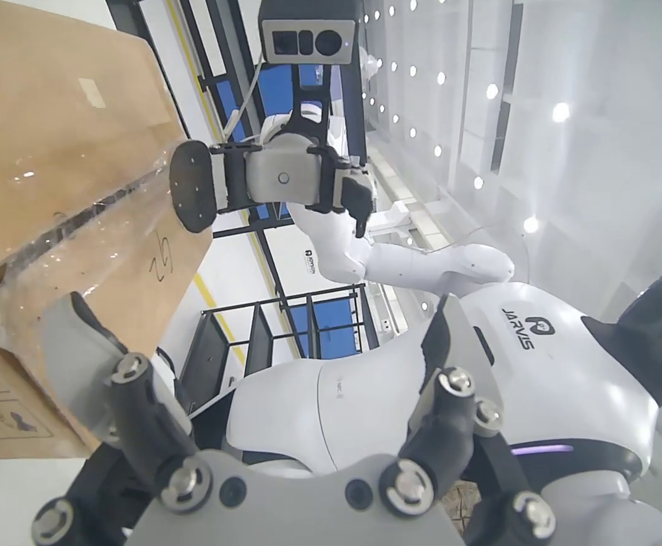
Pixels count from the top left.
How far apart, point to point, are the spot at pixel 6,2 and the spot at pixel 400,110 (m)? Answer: 7.534
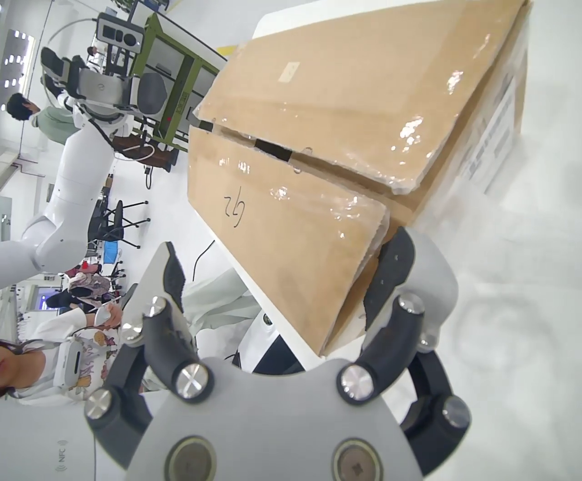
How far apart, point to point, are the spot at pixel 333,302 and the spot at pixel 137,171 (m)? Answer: 4.573
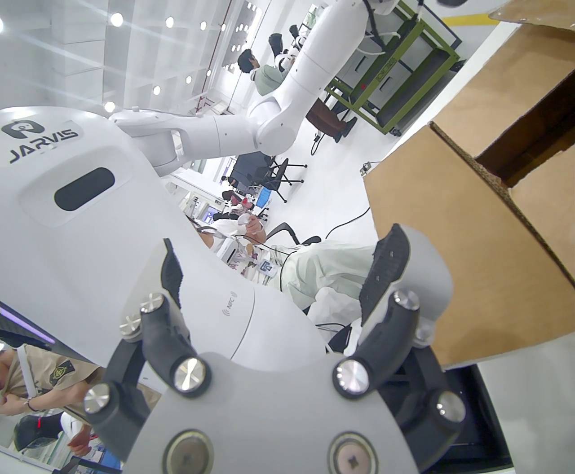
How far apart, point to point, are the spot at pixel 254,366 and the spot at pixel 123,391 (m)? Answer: 0.269
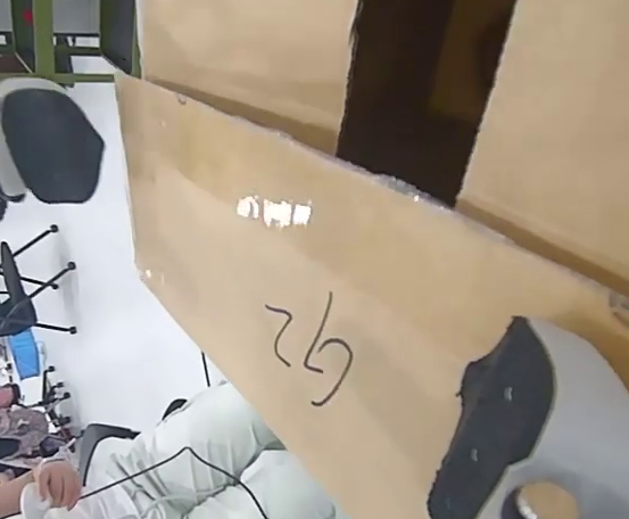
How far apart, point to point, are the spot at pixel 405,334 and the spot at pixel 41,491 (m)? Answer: 0.997
